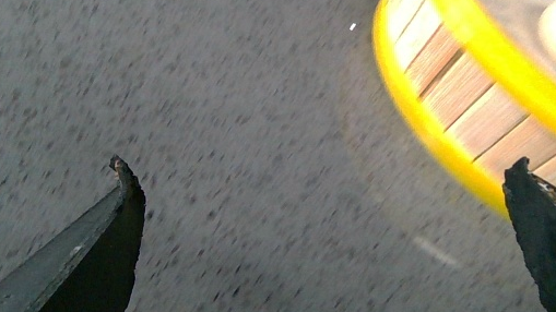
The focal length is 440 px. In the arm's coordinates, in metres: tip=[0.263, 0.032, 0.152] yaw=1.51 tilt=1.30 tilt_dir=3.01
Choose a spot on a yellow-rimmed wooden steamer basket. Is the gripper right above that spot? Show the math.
Yellow-rimmed wooden steamer basket: pixel (471, 78)
Spot straight below the gripper: (251, 283)
Offset right in the picture ≈ 0.078 m
Offset up in the picture ≈ 0.074 m
Picture right, in the arm's axes = (cos(yaw), sin(yaw)) = (cos(1.51), sin(1.51)) = (0.061, 0.998)
Picture up, in the arm's axes = (-sin(yaw), cos(yaw)) = (-0.998, 0.061)
Move = offset right × picture right + offset up × picture up = 0.078 × (0.061, 0.998) + 0.074 × (-0.998, 0.061) = (-0.069, 0.082) m
Goal = tip + move = (0.263, 0.032) + (-0.069, 0.082) = (0.194, 0.114) m
Length of the move = √((-0.069)² + 0.082²) = 0.107 m
Lined up (within 0.02 m)? 0.107 ≥ 0.02, so no
